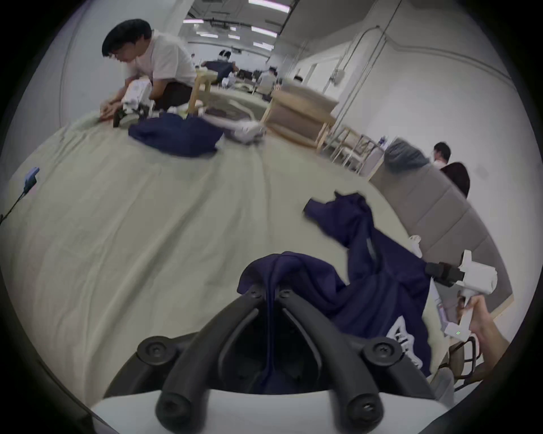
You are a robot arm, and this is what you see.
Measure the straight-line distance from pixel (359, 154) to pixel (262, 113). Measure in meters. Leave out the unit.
2.046
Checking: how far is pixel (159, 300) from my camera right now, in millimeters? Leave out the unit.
154
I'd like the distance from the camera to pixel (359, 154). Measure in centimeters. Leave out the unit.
257.5
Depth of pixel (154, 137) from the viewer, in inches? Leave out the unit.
13.3
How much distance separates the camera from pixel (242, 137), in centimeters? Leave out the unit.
53.9
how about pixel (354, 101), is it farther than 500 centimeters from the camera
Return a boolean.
false
